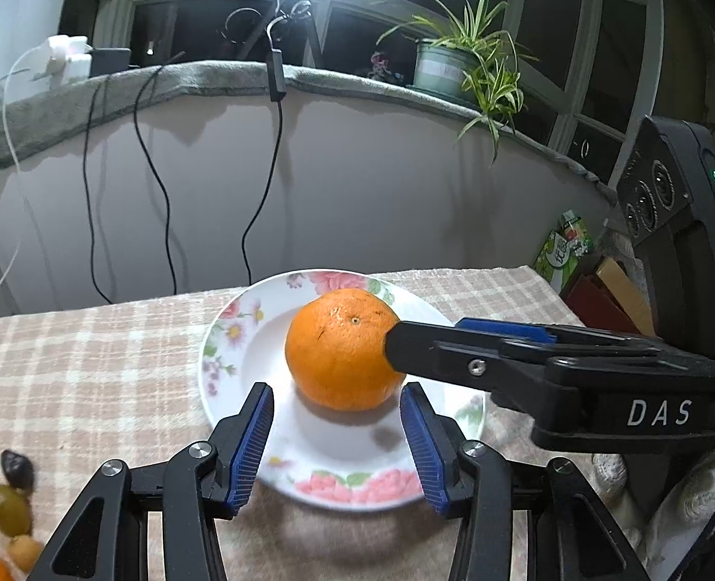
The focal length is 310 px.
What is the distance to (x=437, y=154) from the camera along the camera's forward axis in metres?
0.457

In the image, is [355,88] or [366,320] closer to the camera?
[366,320]

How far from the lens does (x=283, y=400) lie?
0.176 m

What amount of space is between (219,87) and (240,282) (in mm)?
293

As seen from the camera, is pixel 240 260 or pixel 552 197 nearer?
pixel 240 260

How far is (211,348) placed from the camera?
0.164m

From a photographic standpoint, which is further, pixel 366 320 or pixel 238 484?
pixel 366 320

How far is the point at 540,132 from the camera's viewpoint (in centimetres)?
150.1

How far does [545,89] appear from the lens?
1.234 meters

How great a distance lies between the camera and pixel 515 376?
69 millimetres

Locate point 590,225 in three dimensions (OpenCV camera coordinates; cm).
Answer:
(77.7, -23.0, 81.2)

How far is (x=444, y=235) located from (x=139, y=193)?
20.39 inches

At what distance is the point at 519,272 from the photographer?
0.414 m

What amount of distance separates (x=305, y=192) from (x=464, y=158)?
28.1 cm

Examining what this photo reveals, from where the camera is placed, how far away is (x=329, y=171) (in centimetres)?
41.2

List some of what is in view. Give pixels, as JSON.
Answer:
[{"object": "plant", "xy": [470, 69]}]

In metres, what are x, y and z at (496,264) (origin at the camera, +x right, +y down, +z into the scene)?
(0.341, -0.067, 0.712)

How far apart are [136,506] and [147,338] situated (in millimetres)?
171
